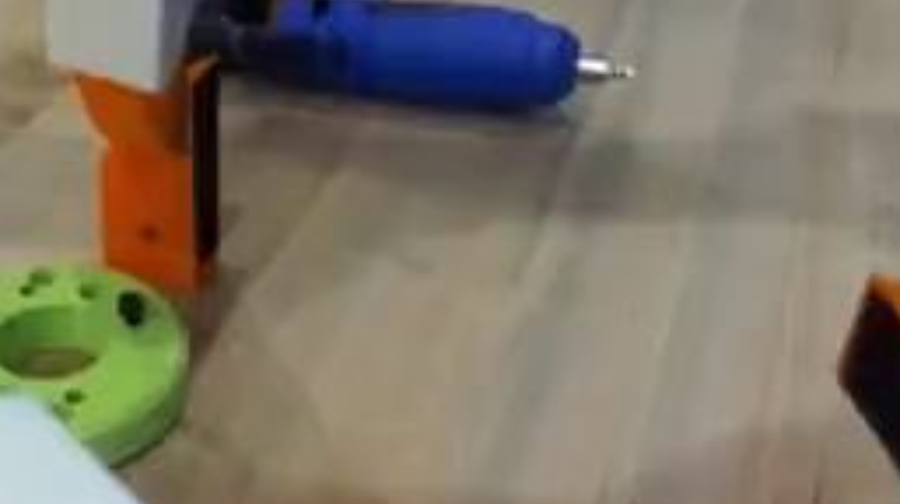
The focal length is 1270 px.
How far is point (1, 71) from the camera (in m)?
0.602
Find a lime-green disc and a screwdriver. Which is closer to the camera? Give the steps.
Lime-green disc: at (61, 334), depth: about 42.6 cm
Screwdriver: at (474, 57), depth: about 55.2 cm
Compare the depths: 42.6 < 55.2
Answer: lime-green disc
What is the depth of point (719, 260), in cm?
49.1
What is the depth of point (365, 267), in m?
0.482
